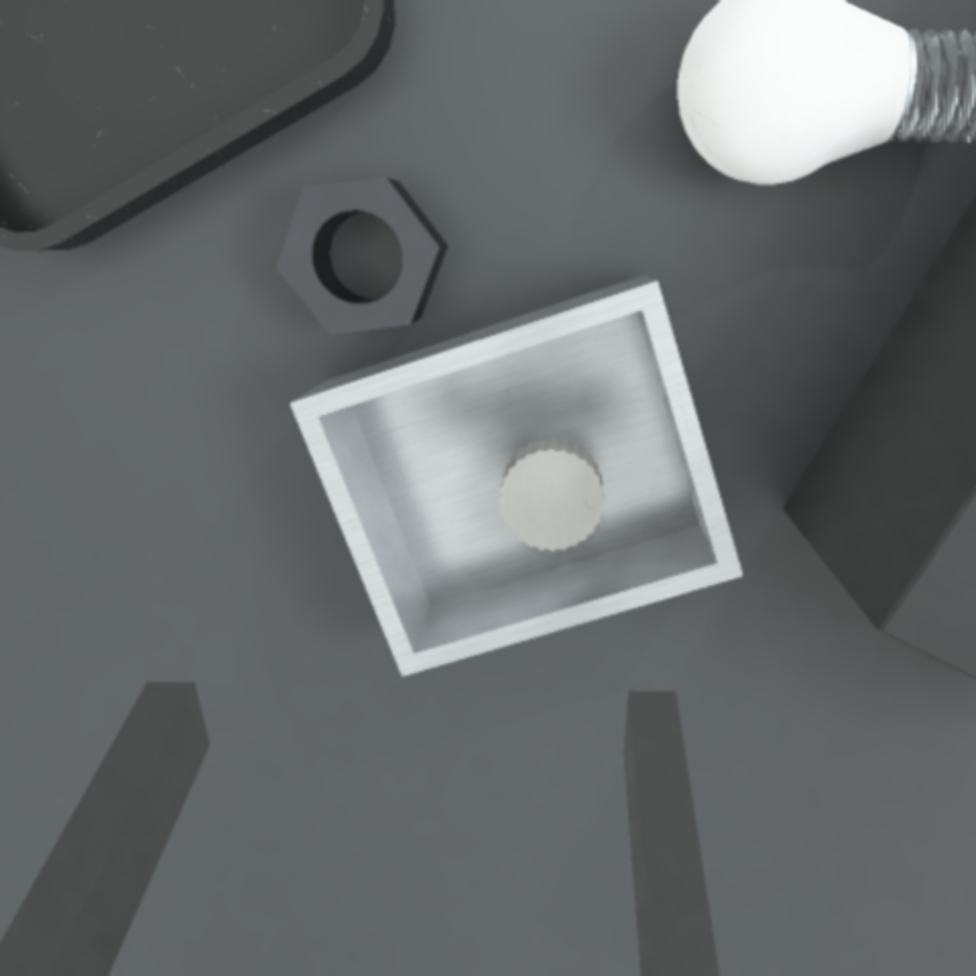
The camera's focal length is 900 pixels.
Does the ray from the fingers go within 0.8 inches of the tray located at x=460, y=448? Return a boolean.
False
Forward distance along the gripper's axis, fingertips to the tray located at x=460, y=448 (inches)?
The forward offset of the tray located at x=460, y=448 from the gripper's fingertips along the approach axis is 5.5 inches.
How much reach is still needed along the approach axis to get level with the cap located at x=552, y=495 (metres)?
Projected onto the approach axis, the distance from the fingertips to the cap located at x=552, y=495 comes to 0.121 metres.
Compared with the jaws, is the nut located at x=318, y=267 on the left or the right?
In the photo, the nut located at x=318, y=267 is found to the left of the gripper.
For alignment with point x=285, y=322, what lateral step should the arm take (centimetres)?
With respect to the gripper tips, the lateral displacement of point x=285, y=322 is 5.9 centimetres left.
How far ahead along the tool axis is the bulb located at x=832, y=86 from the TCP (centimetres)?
The fingertips would draw level with the bulb located at x=832, y=86 after a forward move of 12.3 centimetres.
